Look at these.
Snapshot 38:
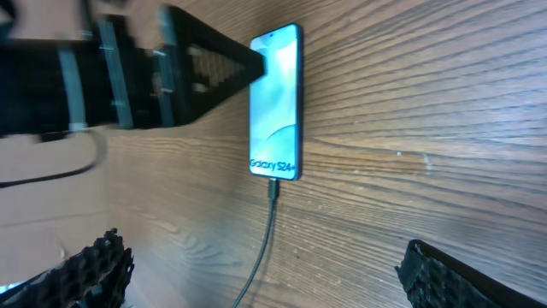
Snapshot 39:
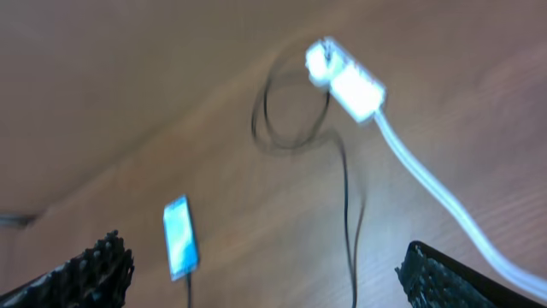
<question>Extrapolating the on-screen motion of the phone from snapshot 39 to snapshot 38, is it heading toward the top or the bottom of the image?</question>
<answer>the top</answer>
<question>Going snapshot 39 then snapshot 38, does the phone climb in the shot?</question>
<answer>yes</answer>
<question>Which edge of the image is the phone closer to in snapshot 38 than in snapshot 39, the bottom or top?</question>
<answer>top</answer>
